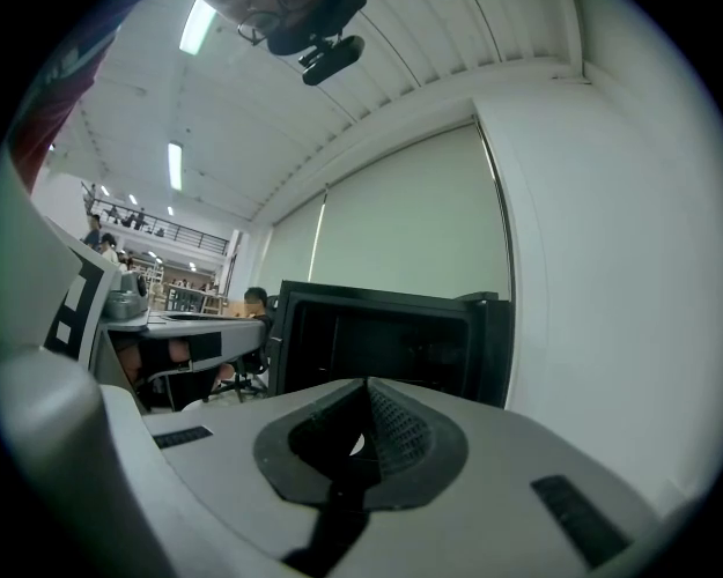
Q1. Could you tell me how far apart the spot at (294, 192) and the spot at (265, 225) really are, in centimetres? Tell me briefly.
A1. The spot at (294, 192) and the spot at (265, 225) sit about 112.7 cm from each other.

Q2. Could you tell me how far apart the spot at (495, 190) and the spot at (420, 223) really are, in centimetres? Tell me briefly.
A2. The spot at (495, 190) and the spot at (420, 223) sit about 54.2 cm from each other.

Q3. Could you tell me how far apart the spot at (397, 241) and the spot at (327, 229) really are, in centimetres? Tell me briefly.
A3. The spot at (397, 241) and the spot at (327, 229) sit about 97.3 cm from each other.

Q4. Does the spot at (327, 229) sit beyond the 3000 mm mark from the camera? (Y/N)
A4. N

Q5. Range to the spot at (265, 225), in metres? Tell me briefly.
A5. Relative to the camera, the spot at (265, 225) sits at a depth of 3.047 m.

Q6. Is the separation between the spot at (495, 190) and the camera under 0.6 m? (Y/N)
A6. N

